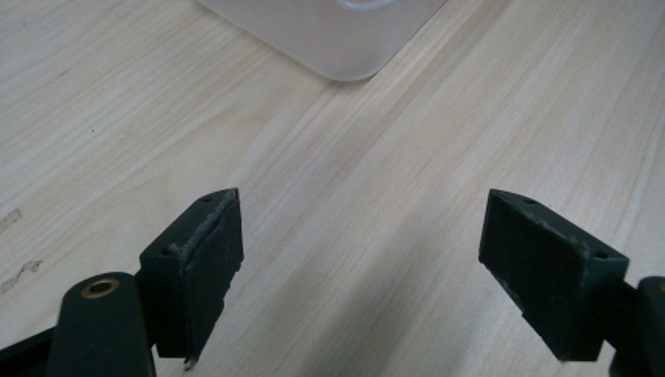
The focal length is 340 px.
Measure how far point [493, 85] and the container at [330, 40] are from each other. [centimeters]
That's roughly 8.9 cm.

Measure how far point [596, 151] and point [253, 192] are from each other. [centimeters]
That's roughly 15.9 cm.

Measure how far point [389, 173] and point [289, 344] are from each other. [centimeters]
That's roughly 8.1 cm.

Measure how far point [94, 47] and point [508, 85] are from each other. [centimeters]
That's roughly 22.4 cm.

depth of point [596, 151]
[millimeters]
Point [596, 151] sits about 157 mm away.

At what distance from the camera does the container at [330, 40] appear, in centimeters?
Roughly 14.3 cm.

